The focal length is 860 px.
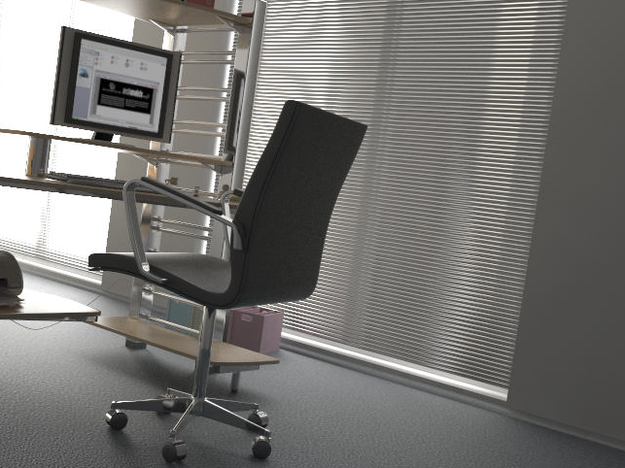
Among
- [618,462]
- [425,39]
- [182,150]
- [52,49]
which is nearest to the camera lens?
[618,462]

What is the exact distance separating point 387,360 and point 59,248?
8.86 feet

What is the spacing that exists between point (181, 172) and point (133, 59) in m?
1.62

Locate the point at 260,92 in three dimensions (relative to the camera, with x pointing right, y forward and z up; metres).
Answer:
(-0.28, 4.72, 0.78)

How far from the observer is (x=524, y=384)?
3.61 meters

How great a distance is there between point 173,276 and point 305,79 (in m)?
2.30

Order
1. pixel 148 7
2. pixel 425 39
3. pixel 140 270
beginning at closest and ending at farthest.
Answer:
pixel 140 270
pixel 148 7
pixel 425 39

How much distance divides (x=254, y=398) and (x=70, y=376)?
0.70m

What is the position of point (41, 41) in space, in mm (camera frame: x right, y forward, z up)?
(-2003, 6291, 1425)

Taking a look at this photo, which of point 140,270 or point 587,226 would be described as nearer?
point 140,270

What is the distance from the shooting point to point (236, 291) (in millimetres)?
2360

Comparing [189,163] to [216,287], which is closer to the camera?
[216,287]

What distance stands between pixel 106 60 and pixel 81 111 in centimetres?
22

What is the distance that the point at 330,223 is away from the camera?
172 inches

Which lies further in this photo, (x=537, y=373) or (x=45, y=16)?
(x=45, y=16)

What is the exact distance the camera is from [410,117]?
4.11m

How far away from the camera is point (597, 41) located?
3499 millimetres

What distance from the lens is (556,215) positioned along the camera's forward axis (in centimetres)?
356

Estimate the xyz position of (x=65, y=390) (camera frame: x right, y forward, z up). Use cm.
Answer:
(-87, 300, -55)

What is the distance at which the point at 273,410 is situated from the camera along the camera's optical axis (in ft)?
10.3

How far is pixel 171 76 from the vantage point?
11.6ft

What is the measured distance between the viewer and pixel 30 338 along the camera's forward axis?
12.4 ft

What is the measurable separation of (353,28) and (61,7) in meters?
2.57
